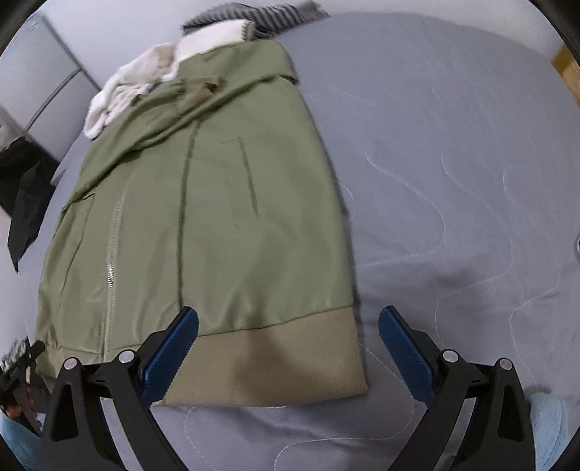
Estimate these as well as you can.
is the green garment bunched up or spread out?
spread out flat

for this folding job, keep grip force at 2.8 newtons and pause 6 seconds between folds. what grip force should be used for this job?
2.8 newtons

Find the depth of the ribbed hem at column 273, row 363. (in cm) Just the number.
13.1

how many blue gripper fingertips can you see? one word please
two

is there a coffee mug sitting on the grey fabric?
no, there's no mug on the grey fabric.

